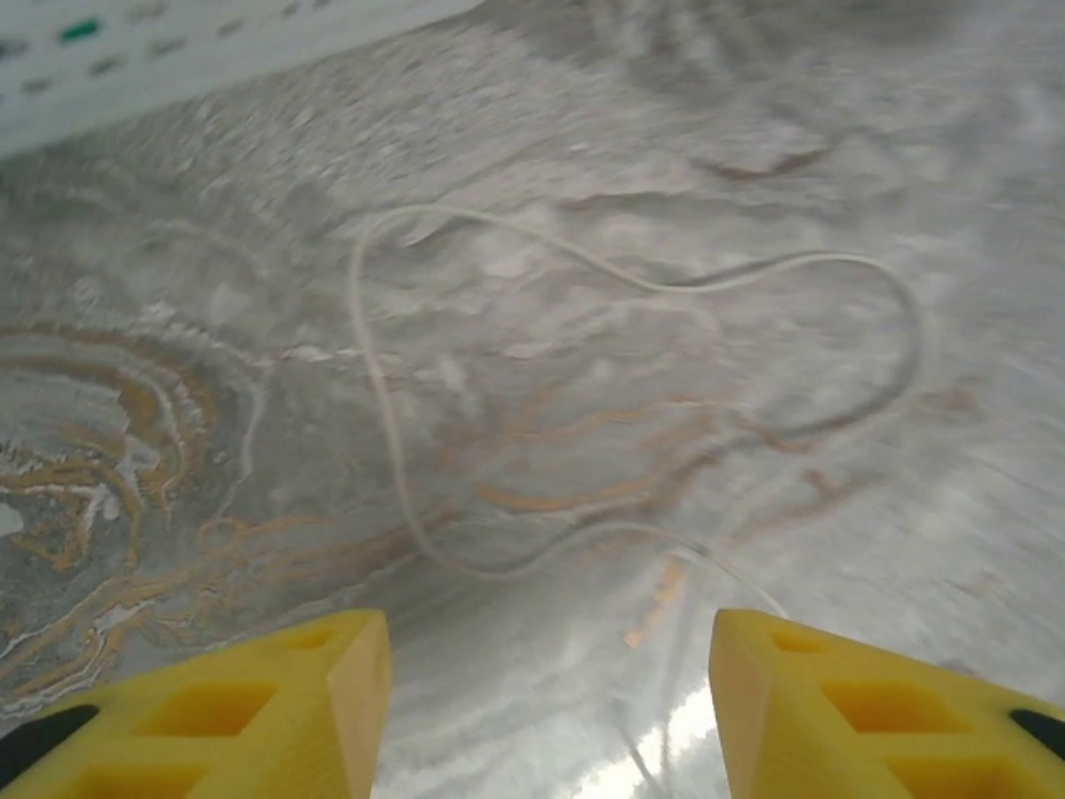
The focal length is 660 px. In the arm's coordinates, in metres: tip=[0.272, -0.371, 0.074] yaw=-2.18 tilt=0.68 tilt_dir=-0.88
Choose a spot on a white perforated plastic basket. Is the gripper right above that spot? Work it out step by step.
White perforated plastic basket: pixel (87, 65)
Where the gripper would land: (499, 606)
Error right in the picture ≈ -0.095 m
Error up in the picture ≈ 0.117 m
Picture right, in the arm's axes = (cos(yaw), sin(yaw)) = (cos(-2.18), sin(-2.18)) = (-0.572, -0.820)
Picture up, in the arm's axes = (-sin(yaw), cos(yaw)) = (0.820, -0.572)
Move = error right · picture right + error up · picture up = -0.095 · (-0.572, -0.820) + 0.117 · (0.820, -0.572) = (0.150, 0.011) m
Target = tip + move = (0.272, -0.371) + (0.150, 0.011) = (0.422, -0.360) m
Length of the move = √(0.150² + 0.011²) = 0.150 m
Lined up (within 0.02 m)? 0.150 ≥ 0.02, so no
